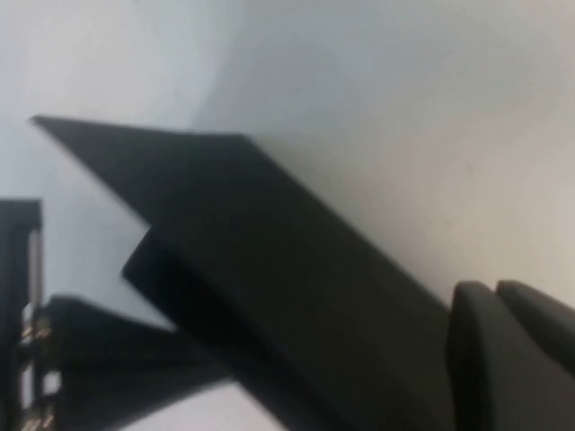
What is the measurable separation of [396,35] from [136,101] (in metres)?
0.12

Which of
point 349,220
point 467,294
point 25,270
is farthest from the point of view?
point 349,220

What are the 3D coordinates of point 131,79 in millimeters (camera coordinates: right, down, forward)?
(-72, -69, 257)

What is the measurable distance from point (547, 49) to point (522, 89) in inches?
0.57

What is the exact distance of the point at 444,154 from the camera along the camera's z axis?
0.670 feet

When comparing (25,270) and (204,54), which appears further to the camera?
(204,54)

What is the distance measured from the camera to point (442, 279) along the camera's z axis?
0.21 meters

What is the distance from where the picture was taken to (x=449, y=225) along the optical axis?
8.16 inches

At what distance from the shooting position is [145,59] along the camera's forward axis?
0.25 meters

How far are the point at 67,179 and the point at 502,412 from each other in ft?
0.89

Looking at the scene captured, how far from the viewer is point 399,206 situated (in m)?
0.21

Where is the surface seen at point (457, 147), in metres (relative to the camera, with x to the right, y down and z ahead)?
(0.063, -0.029, 0.202)

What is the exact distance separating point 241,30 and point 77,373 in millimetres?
151

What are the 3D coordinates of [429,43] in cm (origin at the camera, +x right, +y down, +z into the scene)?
(5.3, -6.7, 20.1)

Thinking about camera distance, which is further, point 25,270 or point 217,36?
point 217,36

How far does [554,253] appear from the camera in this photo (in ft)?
0.63

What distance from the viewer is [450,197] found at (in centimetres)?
20.6

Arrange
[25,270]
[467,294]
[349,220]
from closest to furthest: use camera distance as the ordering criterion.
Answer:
[467,294], [25,270], [349,220]

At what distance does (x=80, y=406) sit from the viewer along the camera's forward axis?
0.19 m

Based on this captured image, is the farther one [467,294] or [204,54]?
[204,54]

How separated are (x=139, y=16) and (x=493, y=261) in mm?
188

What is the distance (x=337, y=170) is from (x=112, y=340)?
0.11 m

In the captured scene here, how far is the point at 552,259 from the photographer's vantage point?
193 mm
